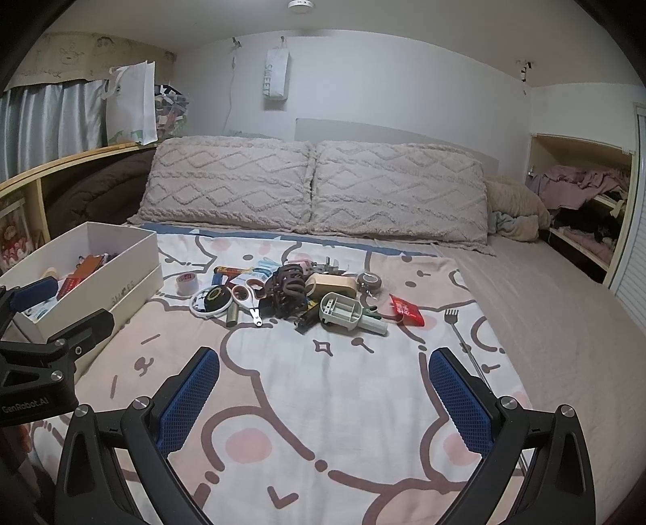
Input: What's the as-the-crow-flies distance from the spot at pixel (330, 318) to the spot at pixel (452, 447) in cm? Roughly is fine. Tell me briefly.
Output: Somewhere around 24 cm.
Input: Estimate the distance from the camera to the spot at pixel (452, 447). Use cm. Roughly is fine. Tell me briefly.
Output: Roughly 19 cm.
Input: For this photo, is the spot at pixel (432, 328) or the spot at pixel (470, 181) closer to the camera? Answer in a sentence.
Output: The spot at pixel (432, 328) is nearer the lens.
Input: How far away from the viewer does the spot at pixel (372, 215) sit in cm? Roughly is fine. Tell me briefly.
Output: Maybe 78 cm.
